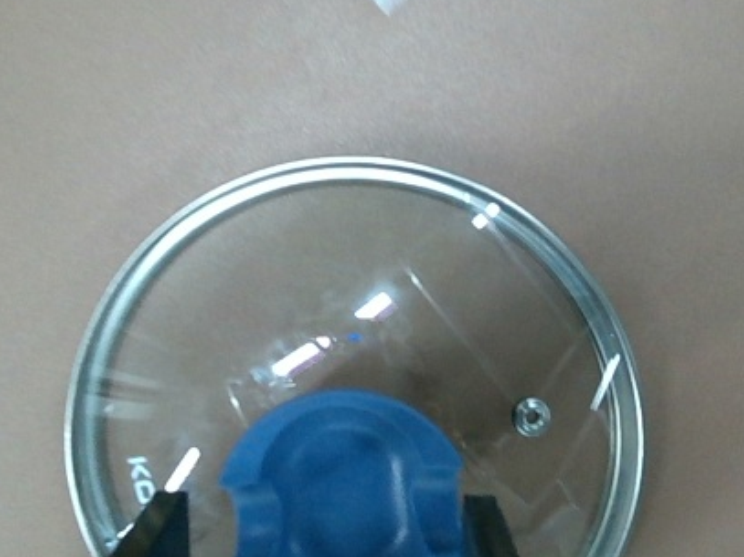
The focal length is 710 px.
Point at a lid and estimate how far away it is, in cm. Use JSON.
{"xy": [320, 294], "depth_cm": 20.8}
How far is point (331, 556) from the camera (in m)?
0.160
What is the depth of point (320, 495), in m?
0.160
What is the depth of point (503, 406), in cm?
20.9
